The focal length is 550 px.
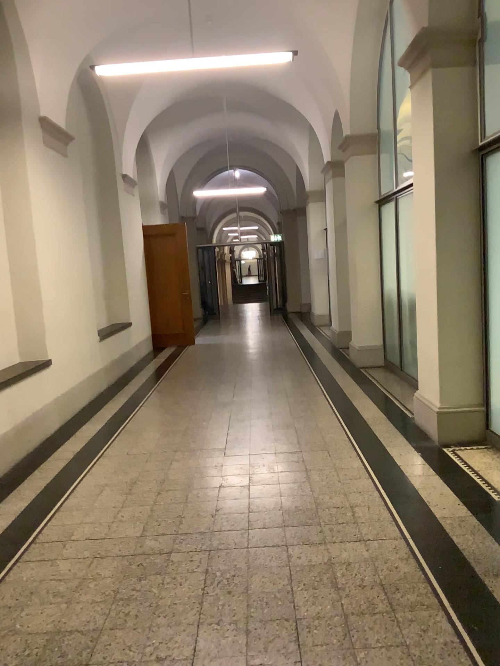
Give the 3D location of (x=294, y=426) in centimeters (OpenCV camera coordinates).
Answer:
(38, 84, 487)

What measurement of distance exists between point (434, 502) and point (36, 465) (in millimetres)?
2874

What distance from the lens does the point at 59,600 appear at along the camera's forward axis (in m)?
2.50

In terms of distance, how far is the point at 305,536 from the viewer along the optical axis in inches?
116

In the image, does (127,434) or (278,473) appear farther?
(127,434)

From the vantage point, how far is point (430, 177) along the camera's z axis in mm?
4125

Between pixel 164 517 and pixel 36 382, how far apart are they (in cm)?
213

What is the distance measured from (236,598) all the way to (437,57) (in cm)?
379

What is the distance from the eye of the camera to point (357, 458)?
158 inches

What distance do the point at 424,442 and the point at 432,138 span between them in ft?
7.58

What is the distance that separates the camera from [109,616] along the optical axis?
236 cm

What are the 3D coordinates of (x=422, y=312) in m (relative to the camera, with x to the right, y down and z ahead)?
(1.37, -0.15, 4.44)

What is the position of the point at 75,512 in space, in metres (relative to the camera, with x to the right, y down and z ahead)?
(-1.08, 1.12, 3.41)

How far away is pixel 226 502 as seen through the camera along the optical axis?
3.42 meters

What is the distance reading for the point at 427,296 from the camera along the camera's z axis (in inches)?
170

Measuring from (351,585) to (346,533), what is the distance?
0.47 m

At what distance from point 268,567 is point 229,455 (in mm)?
1629

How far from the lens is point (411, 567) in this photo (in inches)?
102

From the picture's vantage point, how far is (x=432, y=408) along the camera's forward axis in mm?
4250
